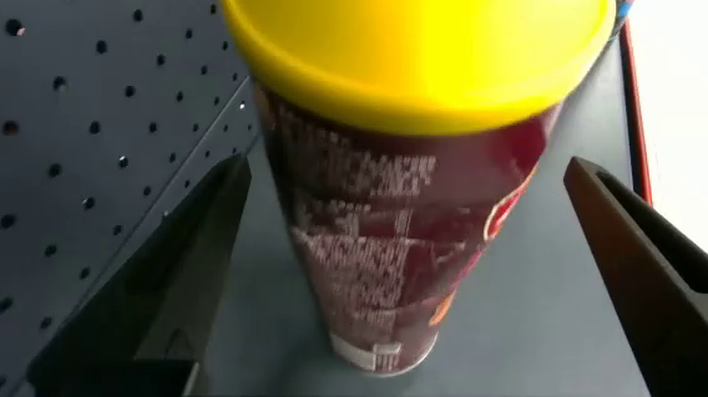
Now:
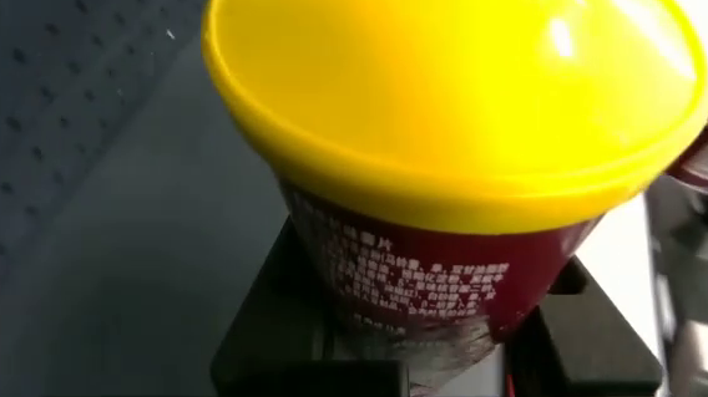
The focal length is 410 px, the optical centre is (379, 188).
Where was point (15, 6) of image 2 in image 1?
[177, 51]
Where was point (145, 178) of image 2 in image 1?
[273, 205]
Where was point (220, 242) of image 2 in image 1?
hidden
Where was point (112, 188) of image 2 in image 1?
[245, 214]
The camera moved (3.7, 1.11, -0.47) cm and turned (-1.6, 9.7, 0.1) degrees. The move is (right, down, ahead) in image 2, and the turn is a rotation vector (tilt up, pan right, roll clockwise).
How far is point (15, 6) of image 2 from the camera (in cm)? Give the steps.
In image 1: (177, 51)
Lens distortion: small
Corrected for the turn = (177, 51) rotated by (1.6, -9.7, -0.1) degrees = (79, 23)
Shift in x = 79 - 15 = 64 px
Pixels from centre = 79 - 379 = -300 px
Depth = (focal length × move right - pixels from centre × move ahead) / shift = (410 × 3.7 - (-300) × (-0.47)) / 64 = (1517 - 141) / 64 = 1376 / 64 = 21.5 cm
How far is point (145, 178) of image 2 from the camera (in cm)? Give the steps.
In image 1: (273, 205)
Lens distortion: small
Corrected for the turn = (273, 205) rotated by (1.6, -9.7, -0.1) degrees = (195, 194)
Shift in x = 195 - 145 = 50 px
Pixels from centre = 195 - 379 = -184 px
Depth = (focal length × move right - pixels from centre × move ahead) / shift = (410 × 3.7 - (-184) × (-0.47)) / 50 = (1517 - 86.48) / 50 = 1430.52 / 50 = 28.6 cm
